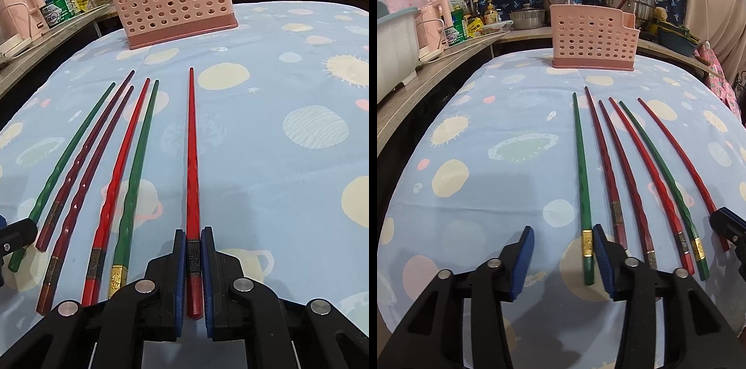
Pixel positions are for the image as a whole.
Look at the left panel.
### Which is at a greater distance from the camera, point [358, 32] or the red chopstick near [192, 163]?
point [358, 32]

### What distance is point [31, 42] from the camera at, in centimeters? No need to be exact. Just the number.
50

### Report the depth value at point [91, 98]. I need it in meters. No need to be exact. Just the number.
0.28

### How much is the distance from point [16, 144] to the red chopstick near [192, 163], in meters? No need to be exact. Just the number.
0.26

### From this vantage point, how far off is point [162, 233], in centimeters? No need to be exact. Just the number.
14

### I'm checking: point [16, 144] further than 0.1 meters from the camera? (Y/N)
Y

